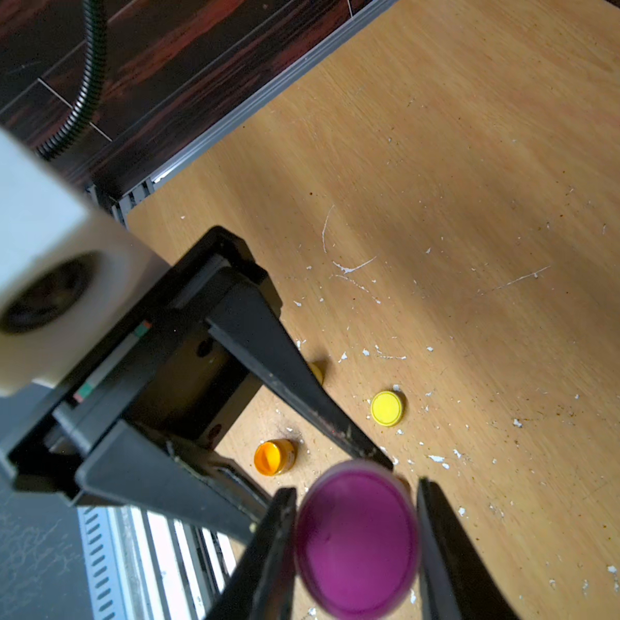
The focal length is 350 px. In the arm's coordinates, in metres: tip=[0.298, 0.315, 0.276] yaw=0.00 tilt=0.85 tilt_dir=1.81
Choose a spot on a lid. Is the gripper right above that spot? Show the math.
Lid: at (357, 542)
Spot straight below the gripper: (347, 504)
Offset right in the image ≈ 0.006 m
Offset up in the image ≈ -0.006 m
Image right, in the arm's axes = (cos(yaw), sin(yaw)) = (cos(0.00), sin(0.00)) = (1.000, 0.000)
Image up, in the arm's axes = (-sin(yaw), cos(yaw)) = (0.000, 1.000)
Move = offset right · image right + offset up · image up = 0.006 · (1.000, 0.000) + (-0.006) · (0.000, 1.000) = (0.006, -0.006) m
Target = tip + move = (0.298, 0.315) + (0.006, -0.006) = (0.304, 0.309) m
Distance to move = √(0.006² + (-0.006)²) = 0.008 m
Lined up (within 0.02 m)? 0.008 < 0.02, so yes
